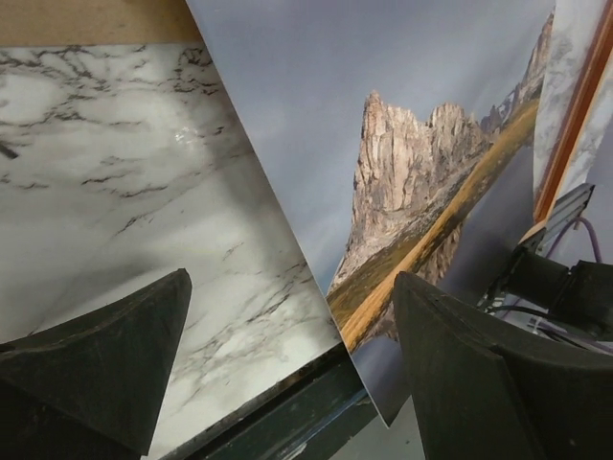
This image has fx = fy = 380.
(1) Depth estimate for point (402, 394), please. Roughly is fine.
Solution: Maybe 14 inches.
(2) Depth estimate for point (317, 94), please. Roughly is fine.
Solution: Maybe 7 inches.
(3) Depth estimate for point (364, 303), please. Roughly is fine.
Solution: Maybe 10 inches.
(4) Depth estimate for point (154, 83), please. Roughly is fine.
Solution: Maybe 5 inches.
(5) Depth estimate for point (60, 434), please. Roughly is fine.
Solution: Maybe 3 inches.
(6) Depth estimate for point (384, 386), please. Roughly is fine.
Solution: Maybe 12 inches.
(7) So how far is point (154, 83) from point (528, 32)? Roughly is fine.
Solution: About 12 inches apart.
